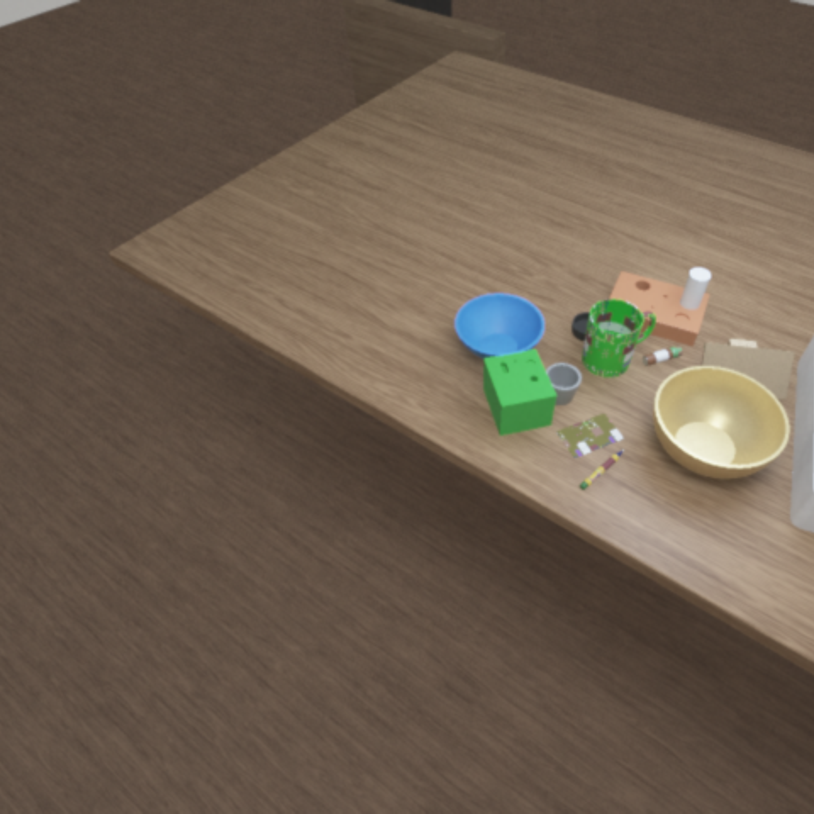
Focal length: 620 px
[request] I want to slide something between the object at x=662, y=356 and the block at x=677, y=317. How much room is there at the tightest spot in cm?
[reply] 2.3cm
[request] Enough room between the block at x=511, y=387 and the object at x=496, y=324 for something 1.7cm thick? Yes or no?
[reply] no
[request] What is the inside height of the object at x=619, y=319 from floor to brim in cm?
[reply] 9.1cm
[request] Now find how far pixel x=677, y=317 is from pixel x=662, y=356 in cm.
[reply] 9.0cm
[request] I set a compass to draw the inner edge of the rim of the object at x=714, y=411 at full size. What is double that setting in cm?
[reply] 17.1cm
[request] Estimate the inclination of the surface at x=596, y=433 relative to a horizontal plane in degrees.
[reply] 0°
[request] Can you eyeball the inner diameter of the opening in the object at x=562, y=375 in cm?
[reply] 4.7cm
